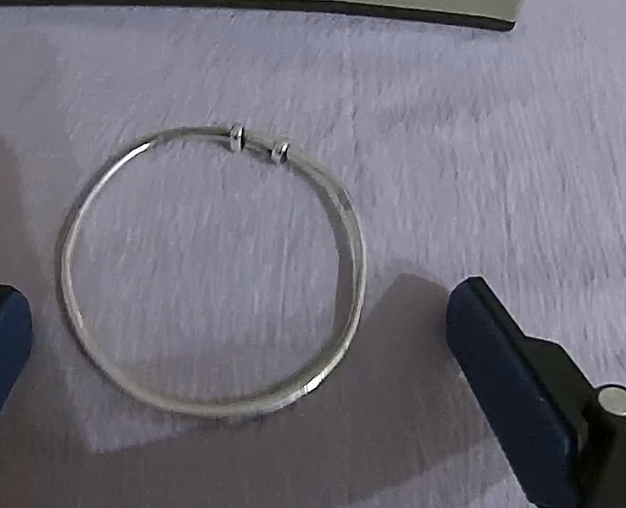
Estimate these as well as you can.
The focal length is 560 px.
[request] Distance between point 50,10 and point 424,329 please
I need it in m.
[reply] 0.147 m
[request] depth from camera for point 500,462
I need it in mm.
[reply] It's roughly 111 mm from the lens.
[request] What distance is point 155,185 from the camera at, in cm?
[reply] Roughly 13.0 cm.
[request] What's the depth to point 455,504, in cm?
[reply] 10.6 cm, roughly.
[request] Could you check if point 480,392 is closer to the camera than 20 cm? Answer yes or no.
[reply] yes
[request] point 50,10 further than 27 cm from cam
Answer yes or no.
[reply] no
